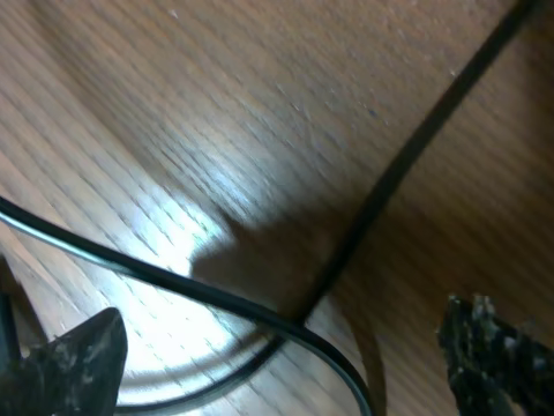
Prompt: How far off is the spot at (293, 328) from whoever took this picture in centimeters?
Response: 10.9 centimetres

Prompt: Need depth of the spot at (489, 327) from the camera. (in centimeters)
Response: 7.4 centimetres

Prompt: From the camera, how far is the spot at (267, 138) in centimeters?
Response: 10.9 centimetres

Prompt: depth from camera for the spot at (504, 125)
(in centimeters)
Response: 9.7 centimetres

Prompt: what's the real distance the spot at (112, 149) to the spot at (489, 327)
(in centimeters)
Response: 11.3 centimetres

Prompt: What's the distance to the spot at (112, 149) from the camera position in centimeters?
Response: 11.8 centimetres

